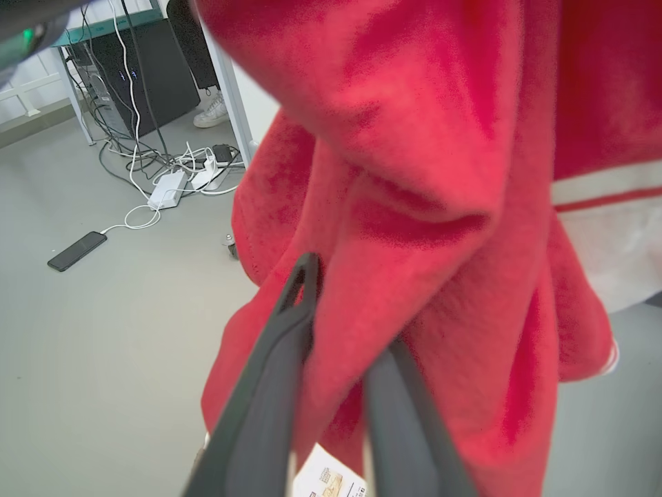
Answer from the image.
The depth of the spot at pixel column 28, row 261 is 101.8cm.
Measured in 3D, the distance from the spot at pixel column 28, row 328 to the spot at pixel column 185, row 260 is 39.8cm.
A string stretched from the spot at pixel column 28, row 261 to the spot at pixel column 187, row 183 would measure 54.1cm.
